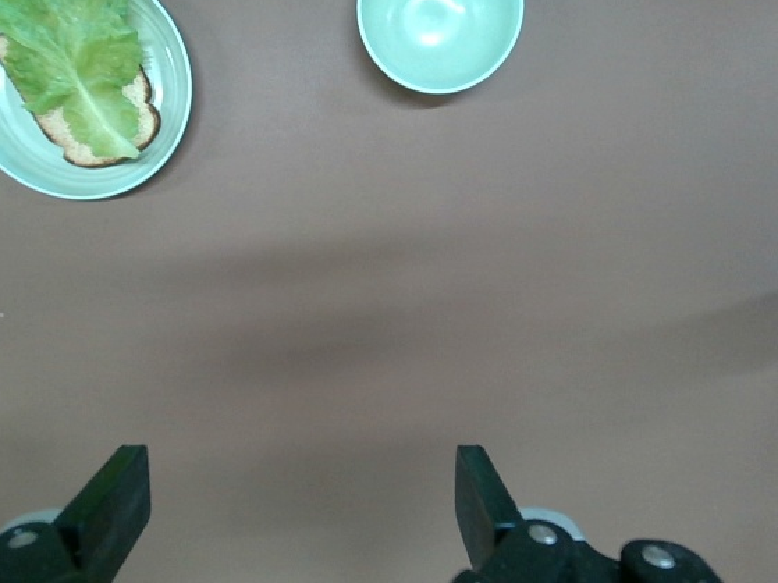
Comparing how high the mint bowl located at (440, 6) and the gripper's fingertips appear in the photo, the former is higher.
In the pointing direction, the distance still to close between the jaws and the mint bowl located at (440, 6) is 33.0 centimetres.
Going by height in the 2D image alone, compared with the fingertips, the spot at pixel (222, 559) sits lower.
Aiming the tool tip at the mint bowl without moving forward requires 10.0 centimetres right and 25.3 centimetres up.
